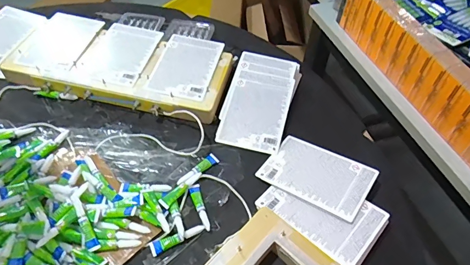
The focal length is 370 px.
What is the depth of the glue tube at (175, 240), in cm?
54.2
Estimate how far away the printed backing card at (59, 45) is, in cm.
76.1
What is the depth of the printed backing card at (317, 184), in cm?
60.5
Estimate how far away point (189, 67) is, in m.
0.723
